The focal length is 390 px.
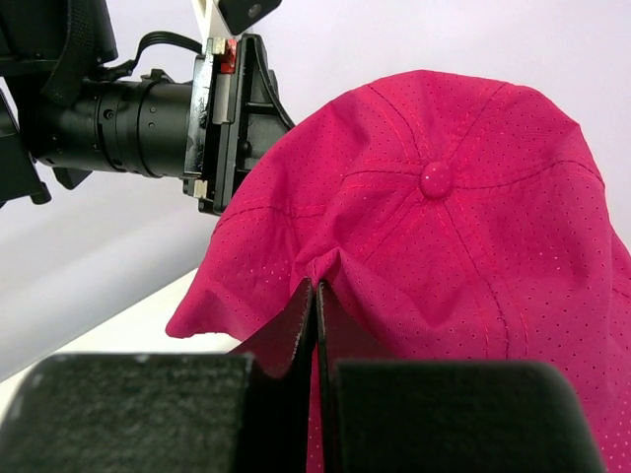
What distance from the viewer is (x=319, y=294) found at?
123 millimetres

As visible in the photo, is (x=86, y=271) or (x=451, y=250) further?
(x=86, y=271)

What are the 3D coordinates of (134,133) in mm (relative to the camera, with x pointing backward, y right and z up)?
(-204, -100, 53)

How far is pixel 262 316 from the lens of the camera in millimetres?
156

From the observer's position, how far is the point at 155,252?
2.392 ft

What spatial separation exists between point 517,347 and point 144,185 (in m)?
0.648

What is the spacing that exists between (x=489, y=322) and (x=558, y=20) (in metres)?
0.331

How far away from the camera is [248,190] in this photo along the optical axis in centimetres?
16.6

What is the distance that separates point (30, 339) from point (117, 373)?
30.75 inches

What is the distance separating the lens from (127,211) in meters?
0.650

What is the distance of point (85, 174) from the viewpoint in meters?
0.236

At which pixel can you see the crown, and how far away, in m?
[444,227], 0.158 m

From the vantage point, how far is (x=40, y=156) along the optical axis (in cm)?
21.0

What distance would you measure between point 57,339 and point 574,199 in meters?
0.792

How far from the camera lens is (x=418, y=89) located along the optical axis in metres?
0.167

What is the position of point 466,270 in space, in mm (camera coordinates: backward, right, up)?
(-149, 57, -15)

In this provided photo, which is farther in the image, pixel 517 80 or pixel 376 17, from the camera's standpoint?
pixel 376 17

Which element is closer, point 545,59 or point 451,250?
point 451,250
